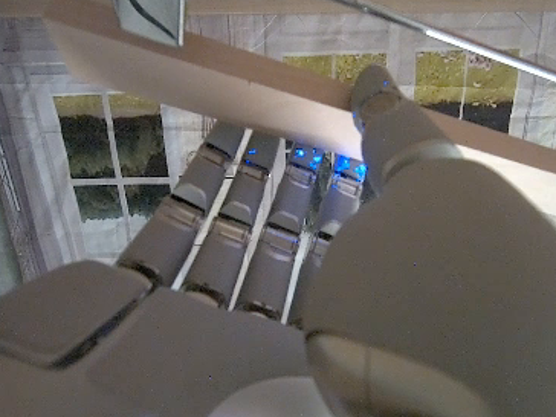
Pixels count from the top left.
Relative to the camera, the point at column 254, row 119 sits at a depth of 137 mm.
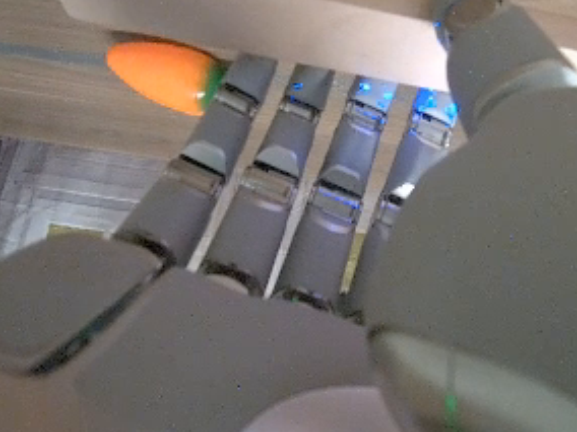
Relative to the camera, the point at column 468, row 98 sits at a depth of 80 mm.
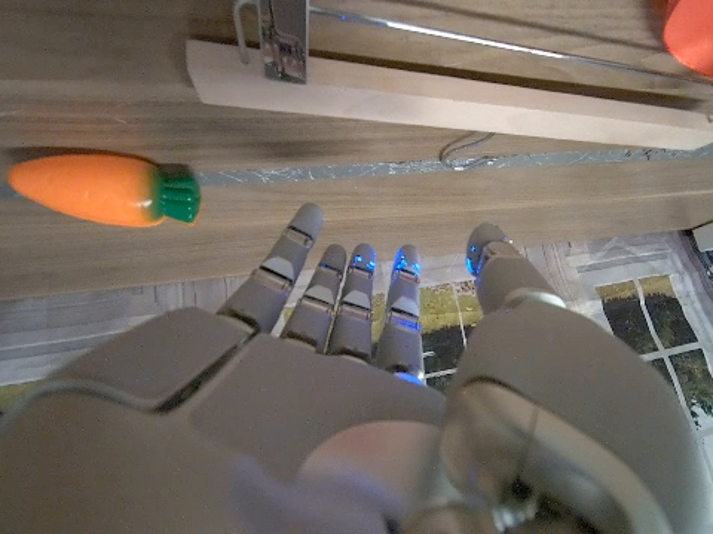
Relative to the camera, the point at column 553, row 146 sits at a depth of 265 mm.
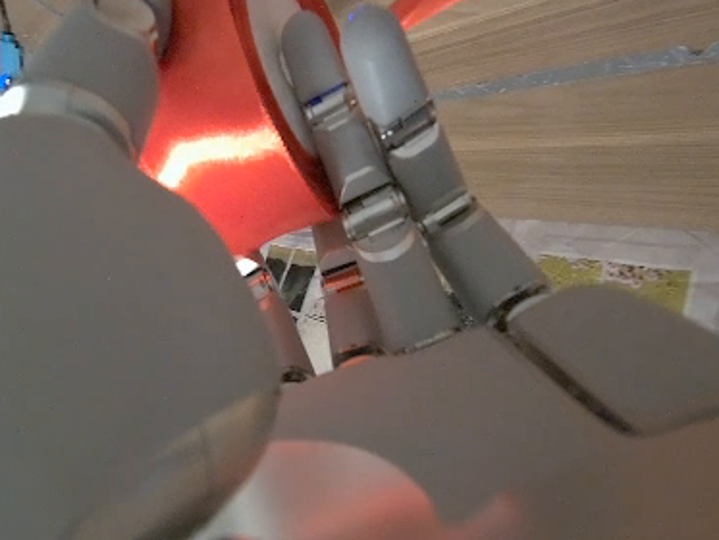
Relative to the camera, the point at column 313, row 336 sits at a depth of 793 mm.
